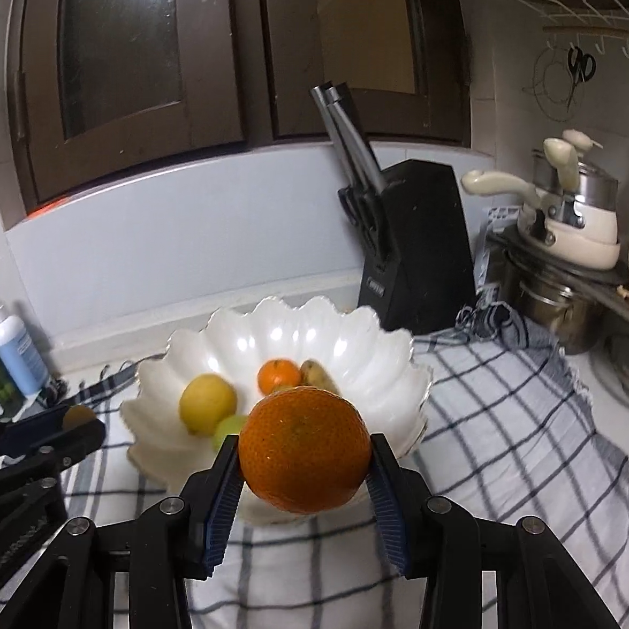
Q: Planning a pinch grasp on the orange at column 303, row 450: how wide is it?
1) 4.2 cm
2) 43.3 cm
3) 9.1 cm
4) 19.9 cm
A: 1
Q: Depth-wise, the checked cloth at column 306, row 602 or the black knife block at column 419, row 288: which comes first?
1) the black knife block
2) the checked cloth
A: 2
Q: What's the z-distance of the white scalloped bowl at column 374, row 372 from the camera?
1) 244.4 cm
2) 66.3 cm
3) 34.6 cm
4) 127.3 cm
A: 3
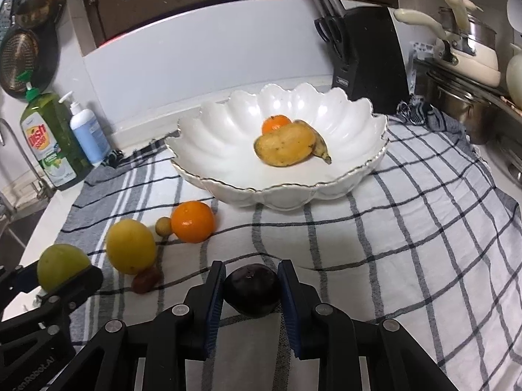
Q: Planning a pinch grasp on the tangerine at column 193, row 218: how wide is it?
1) 2.0 cm
2) 3.0 cm
3) 7.0 cm
4) 4.6 cm
A: 4
Q: Depth-wise, the small dark round fruit at column 252, row 288 or the tangerine at column 193, row 218: which comes first?
1) the tangerine
2) the small dark round fruit
A: 2
Q: What's the z-distance of the white scalloped bowl at column 215, row 157 from the camera?
1) 63.6 cm
2) 123.6 cm
3) 32.7 cm
A: 3
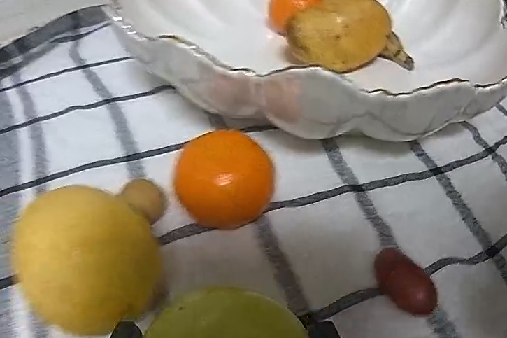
Q: Depth-wise, the orange at column 222, row 174 or the lemon at column 87, row 263: which comes first?
1) the orange
2) the lemon
A: 2
Q: What's the z-distance of the white bowl at column 191, row 13 from the camera?
1) 18.3 cm
2) 55.3 cm
3) 10.5 cm
4) 31.8 cm
A: 4
